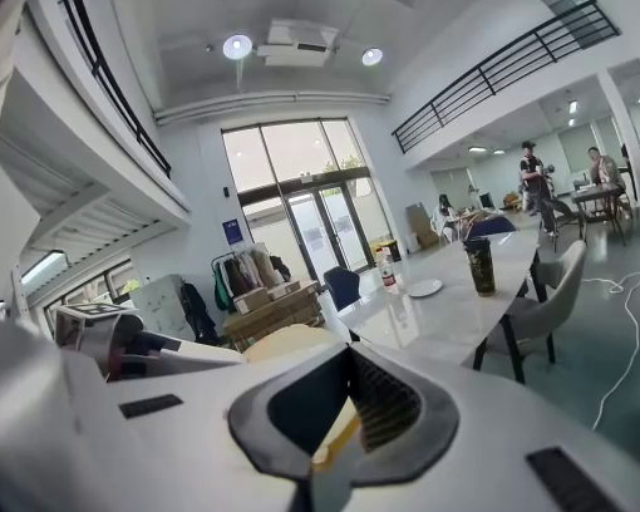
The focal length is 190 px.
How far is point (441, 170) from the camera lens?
4984mm

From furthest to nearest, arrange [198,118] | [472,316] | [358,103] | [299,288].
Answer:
[358,103] > [198,118] > [299,288] > [472,316]

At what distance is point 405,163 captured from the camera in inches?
192.72

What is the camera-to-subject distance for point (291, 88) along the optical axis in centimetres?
371.3

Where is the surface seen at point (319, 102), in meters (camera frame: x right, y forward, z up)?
(-0.135, 4.190, 4.043)

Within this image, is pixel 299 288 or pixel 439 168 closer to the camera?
pixel 299 288

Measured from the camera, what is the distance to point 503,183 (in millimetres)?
4146

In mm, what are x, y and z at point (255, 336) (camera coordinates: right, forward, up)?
(-876, 2401, -1069)

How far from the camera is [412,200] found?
4856 mm

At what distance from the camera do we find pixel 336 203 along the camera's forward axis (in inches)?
182.98

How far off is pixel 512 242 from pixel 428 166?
5511 mm

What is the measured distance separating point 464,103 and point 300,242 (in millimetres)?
4867

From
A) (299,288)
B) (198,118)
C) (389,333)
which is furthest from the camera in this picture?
(198,118)

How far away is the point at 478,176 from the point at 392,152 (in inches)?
134.81

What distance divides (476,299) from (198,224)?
419.6cm

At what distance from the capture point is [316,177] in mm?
4431

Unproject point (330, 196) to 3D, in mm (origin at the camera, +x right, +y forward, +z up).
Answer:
(248, 4604, 1493)

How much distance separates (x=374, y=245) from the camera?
4.83m

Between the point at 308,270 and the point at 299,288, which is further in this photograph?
the point at 308,270

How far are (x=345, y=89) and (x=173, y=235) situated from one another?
545.5cm

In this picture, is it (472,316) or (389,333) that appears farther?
(389,333)

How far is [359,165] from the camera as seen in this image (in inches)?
191.24

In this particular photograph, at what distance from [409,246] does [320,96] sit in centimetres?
456.6
